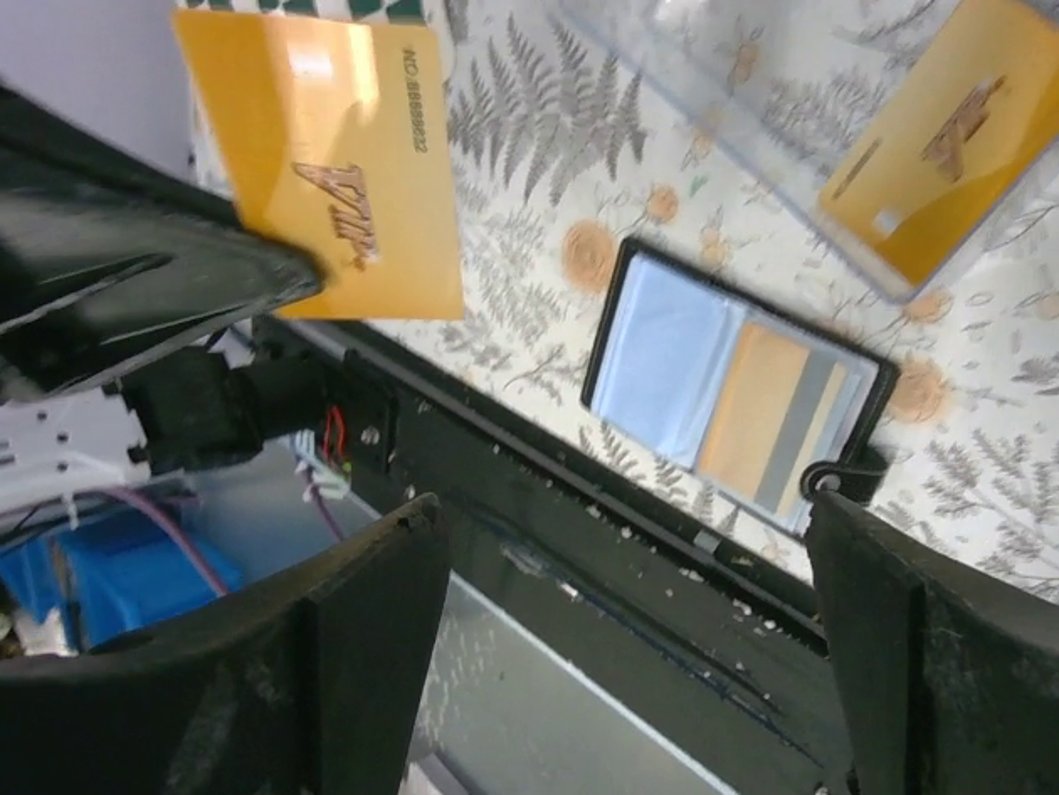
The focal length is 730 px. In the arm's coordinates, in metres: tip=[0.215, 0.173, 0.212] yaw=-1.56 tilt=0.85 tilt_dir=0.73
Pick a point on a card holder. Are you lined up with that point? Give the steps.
Card holder: pixel (735, 384)
Going straight down, the gripper lands at: (929, 345)
Offset right in the image ≈ -0.088 m
Offset up in the image ≈ -0.027 m
Image right, in the arm's axes = (cos(yaw), sin(yaw)) = (cos(-1.56), sin(-1.56)) = (0.011, -1.000)
Image up, in the arm's axes = (-sin(yaw), cos(yaw)) = (1.000, 0.011)
Move = offset right × image right + offset up × image up = -0.088 × (0.011, -1.000) + (-0.027) × (1.000, 0.011) = (-0.028, 0.088) m
Target = tip + move = (0.215, 0.173) + (-0.028, 0.088) = (0.187, 0.261) m
Length of the move = √((-0.028)² + 0.088²) = 0.092 m
Lined up (within 0.02 m)? 0.092 ≥ 0.02, so no
